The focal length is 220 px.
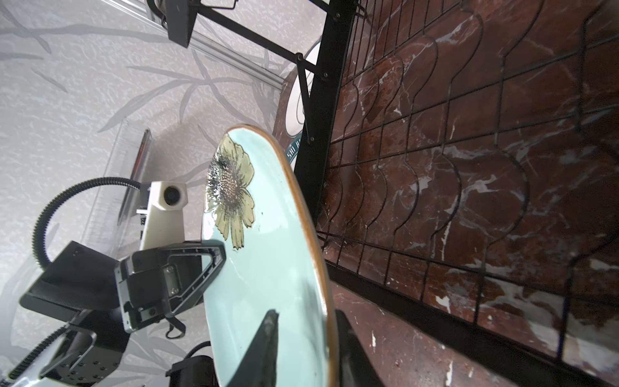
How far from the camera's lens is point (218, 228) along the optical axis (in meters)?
0.217

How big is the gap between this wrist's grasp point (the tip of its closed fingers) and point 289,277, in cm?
3.3

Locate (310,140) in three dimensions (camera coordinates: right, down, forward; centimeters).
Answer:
(1.2, -7.4, 31.7)

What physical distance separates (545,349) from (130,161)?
2.312 feet

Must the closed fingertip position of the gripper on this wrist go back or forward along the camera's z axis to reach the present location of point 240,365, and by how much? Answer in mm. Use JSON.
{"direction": "back", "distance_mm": 31}

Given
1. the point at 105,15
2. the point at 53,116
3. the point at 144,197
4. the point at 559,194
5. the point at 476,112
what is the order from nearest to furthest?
the point at 559,194 → the point at 476,112 → the point at 144,197 → the point at 53,116 → the point at 105,15

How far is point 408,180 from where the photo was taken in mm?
232

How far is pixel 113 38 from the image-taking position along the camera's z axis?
1.952ft

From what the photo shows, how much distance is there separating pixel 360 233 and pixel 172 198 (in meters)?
0.232

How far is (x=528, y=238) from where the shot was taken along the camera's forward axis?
5.65 inches

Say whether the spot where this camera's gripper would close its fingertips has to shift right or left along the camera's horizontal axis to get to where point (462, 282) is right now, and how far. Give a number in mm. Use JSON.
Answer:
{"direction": "right", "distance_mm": 125}

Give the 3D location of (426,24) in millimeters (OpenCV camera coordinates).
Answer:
(146, -187, 255)

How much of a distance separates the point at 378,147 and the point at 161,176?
63.7 cm

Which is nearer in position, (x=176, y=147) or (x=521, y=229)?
(x=521, y=229)

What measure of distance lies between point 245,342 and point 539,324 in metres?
0.202

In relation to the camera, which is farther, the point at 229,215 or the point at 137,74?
the point at 137,74

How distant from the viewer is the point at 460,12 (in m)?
0.221

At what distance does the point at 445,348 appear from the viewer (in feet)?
0.560

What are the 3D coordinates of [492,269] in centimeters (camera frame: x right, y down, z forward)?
(13.7, 5.0, 15.6)

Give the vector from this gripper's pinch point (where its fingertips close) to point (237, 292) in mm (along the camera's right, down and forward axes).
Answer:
(-58, 31, 99)

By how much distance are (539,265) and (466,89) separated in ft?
0.479

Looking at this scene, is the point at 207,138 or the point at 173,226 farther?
the point at 207,138

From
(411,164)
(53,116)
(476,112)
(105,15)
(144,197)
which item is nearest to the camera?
(476,112)

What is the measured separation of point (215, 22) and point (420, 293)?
34.8 cm

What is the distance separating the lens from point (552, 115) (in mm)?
146

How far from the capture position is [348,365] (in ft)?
0.212

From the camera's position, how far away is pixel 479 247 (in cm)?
16.6
